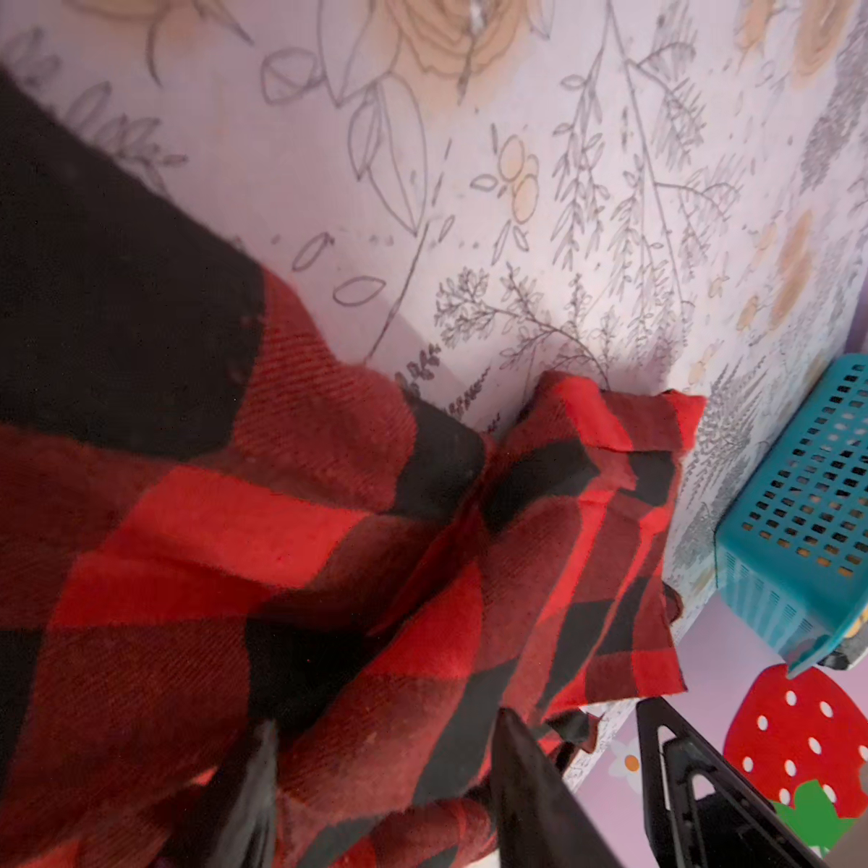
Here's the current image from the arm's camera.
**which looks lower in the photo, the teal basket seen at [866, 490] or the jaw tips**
The jaw tips

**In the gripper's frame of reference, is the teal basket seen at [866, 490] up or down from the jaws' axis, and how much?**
Down: 97mm

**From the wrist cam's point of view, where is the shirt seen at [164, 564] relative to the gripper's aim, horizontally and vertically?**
Left: 36mm, up: 37mm

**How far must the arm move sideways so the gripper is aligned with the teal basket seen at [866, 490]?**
Right: 361mm

